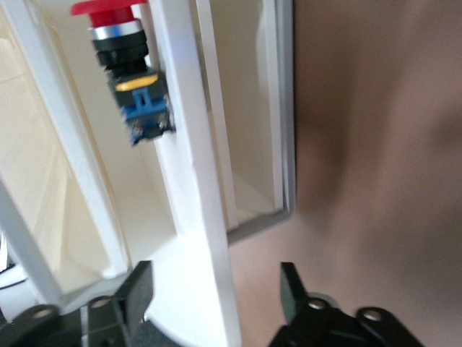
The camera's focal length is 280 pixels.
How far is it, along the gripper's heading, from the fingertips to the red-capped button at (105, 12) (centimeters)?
1.2 cm
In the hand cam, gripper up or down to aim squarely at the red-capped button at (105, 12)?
Up
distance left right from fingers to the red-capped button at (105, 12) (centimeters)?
Left 6.5 cm
